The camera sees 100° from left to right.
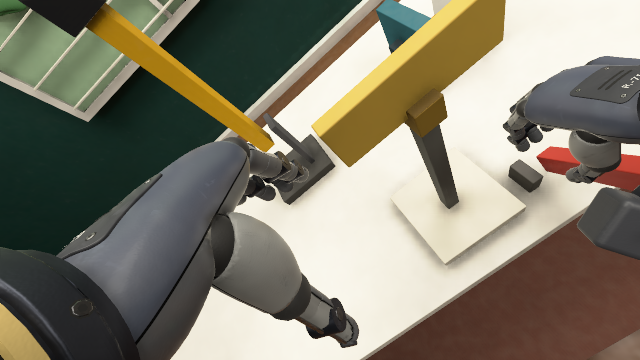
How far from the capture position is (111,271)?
0.215 ft

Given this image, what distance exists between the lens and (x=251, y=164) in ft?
0.480

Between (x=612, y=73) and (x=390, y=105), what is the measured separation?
0.161 m

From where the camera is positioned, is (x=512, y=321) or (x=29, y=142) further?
(x=29, y=142)

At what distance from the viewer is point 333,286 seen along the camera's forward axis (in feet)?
2.094

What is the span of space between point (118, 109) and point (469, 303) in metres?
2.461

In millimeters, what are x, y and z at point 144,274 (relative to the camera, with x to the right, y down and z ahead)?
(-44, 24, 67)

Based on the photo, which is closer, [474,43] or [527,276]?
[474,43]

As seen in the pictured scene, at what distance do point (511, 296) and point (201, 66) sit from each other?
229.0cm

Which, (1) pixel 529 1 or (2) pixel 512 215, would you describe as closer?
(2) pixel 512 215

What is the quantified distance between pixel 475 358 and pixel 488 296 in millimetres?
243

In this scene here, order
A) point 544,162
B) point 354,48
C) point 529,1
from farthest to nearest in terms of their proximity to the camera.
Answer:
point 354,48 → point 529,1 → point 544,162

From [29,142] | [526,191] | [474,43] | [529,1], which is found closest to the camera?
[474,43]

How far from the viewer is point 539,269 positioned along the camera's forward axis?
1.067m

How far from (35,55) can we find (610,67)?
227.1cm

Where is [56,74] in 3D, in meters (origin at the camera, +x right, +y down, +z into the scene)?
(-1.539, -0.616, 1.570)

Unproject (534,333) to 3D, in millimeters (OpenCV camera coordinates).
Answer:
(802, 574, 1005)

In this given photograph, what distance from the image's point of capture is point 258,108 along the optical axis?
92.48 inches

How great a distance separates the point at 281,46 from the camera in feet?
7.055

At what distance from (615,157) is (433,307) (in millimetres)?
405

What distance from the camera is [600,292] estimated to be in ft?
3.157

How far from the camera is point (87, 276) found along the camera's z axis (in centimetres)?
6.0

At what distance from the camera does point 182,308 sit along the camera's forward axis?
7.2 cm
